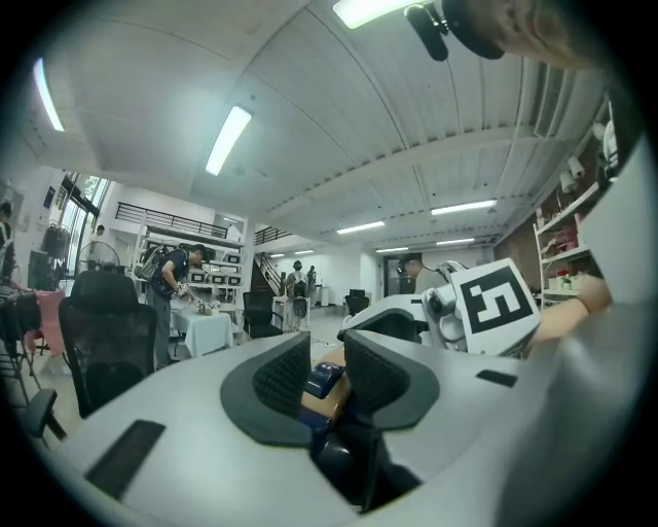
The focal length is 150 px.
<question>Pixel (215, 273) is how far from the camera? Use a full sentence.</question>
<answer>From the viewpoint of this photo, pixel (215, 273) is 2484 mm away.</answer>
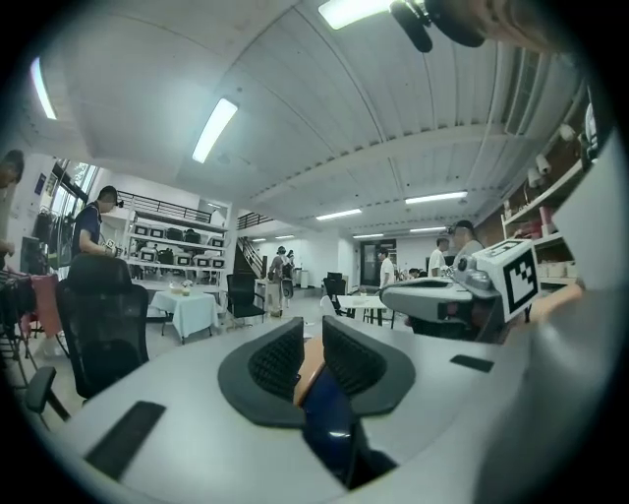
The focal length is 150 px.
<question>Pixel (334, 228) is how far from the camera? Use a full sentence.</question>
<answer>From the viewpoint of this photo, pixel (334, 228) is 5179 mm away.</answer>
